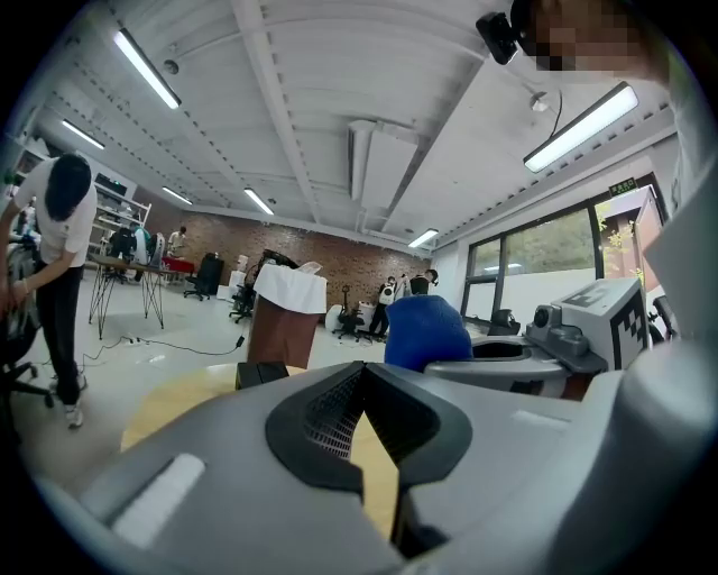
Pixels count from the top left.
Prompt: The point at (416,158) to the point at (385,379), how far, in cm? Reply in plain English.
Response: ~264 cm

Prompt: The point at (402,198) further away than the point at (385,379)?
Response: Yes.

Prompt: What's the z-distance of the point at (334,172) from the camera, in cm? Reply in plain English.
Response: About 261 cm from the camera.

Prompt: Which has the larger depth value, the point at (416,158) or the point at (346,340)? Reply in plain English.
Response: The point at (346,340), I'd say.

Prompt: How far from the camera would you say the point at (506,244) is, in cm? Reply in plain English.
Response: Somewhere near 244 cm.

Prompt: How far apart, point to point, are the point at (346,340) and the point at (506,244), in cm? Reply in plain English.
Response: 359 cm

